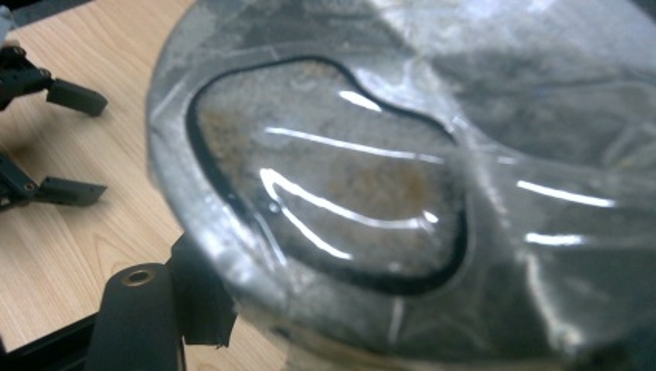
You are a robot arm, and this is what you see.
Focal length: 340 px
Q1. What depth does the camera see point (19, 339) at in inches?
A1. approx. 8.4in

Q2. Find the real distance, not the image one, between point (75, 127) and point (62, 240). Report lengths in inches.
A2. approx. 4.3in

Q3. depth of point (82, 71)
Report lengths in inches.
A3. approx. 13.1in

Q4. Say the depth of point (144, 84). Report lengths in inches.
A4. approx. 12.9in

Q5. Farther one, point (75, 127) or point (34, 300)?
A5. point (75, 127)

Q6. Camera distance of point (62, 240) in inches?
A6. approx. 9.7in

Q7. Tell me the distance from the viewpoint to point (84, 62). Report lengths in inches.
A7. approx. 13.4in

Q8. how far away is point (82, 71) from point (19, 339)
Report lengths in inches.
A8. approx. 9.7in

